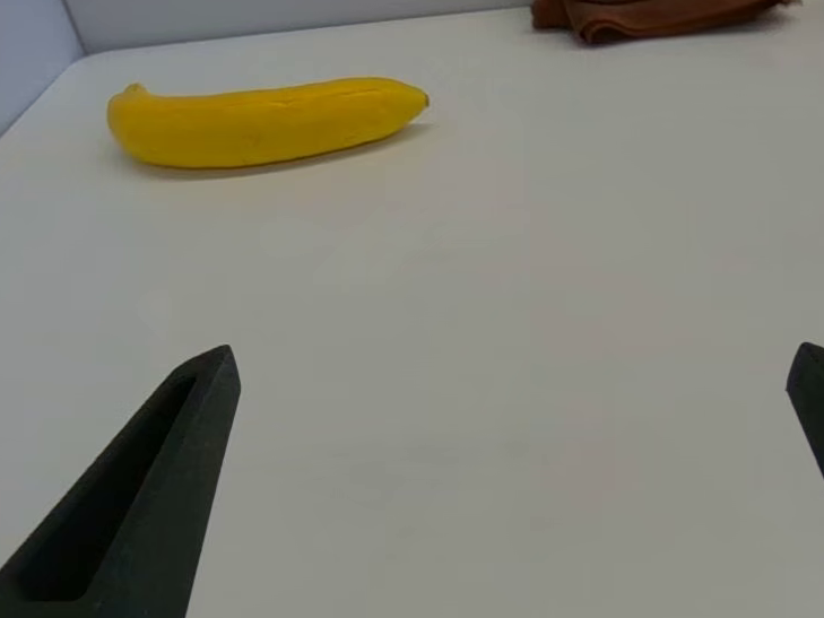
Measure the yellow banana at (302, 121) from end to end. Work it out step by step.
Actual span ≈ 16.8 cm
Opposite edges: (110, 127), (410, 119)
Apparent span = √((410 - 110)² + (127 - 119)²) = 300 px
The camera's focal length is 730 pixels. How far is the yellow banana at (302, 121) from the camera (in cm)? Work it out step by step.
Depth = focal length × actual span / apparent span = 730 × 16.8 / 300 = 40.9 cm
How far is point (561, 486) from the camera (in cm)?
22.0
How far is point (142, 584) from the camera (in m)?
0.08
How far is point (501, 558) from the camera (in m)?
0.20
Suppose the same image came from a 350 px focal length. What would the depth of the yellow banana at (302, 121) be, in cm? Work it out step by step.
Depth = focal length × actual span / apparent span = 350 × 16.8 / 300 = 19.6 cm
